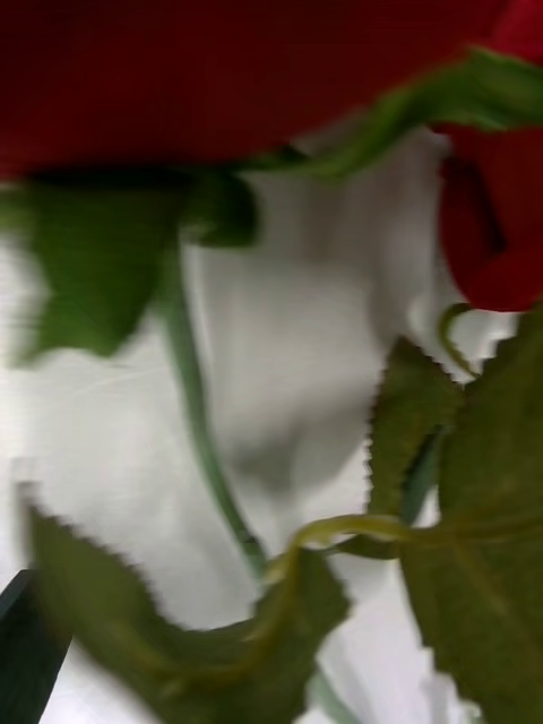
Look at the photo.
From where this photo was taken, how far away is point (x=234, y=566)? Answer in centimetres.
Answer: 11.3
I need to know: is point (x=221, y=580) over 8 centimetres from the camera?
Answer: Yes
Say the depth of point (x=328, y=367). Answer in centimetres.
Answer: 9.9
